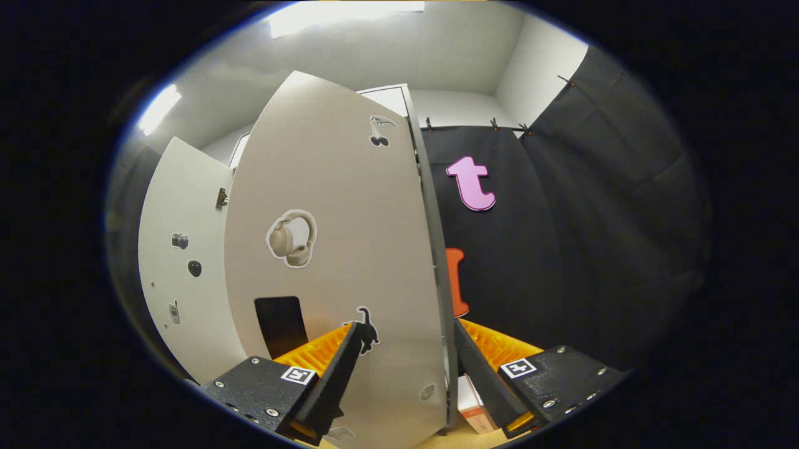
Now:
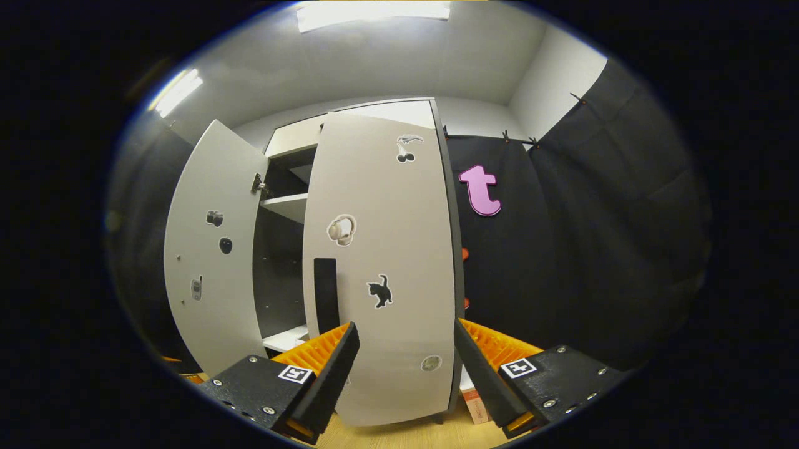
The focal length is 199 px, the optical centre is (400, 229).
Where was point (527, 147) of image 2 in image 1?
[518, 134]
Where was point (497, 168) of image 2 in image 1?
[487, 158]
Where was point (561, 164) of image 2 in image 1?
[556, 150]
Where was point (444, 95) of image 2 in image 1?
[426, 89]
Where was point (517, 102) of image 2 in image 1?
[503, 91]
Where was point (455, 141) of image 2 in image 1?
[441, 132]
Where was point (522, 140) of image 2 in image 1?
[512, 127]
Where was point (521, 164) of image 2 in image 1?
[513, 152]
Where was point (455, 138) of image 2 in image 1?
[441, 130]
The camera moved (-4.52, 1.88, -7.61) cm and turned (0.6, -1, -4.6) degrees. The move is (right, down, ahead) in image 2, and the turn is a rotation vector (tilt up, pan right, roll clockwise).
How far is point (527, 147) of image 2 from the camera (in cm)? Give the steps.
In image 1: (518, 134)
Lens distortion: too large to triangulate
Depth by eye ≈ 102.2 cm
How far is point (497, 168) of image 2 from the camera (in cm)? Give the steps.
In image 1: (487, 158)
Lens distortion: too large to triangulate
Depth by eye ≈ 91.8 cm
